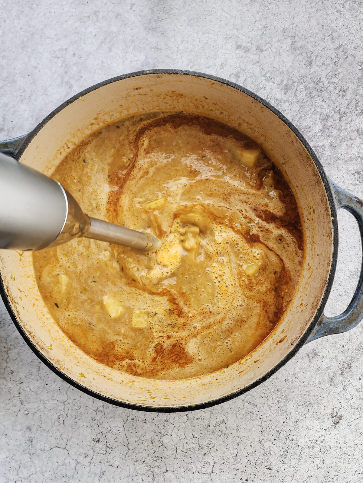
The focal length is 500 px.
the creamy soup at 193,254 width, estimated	0.220 m.
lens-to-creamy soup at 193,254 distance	0.423 m.
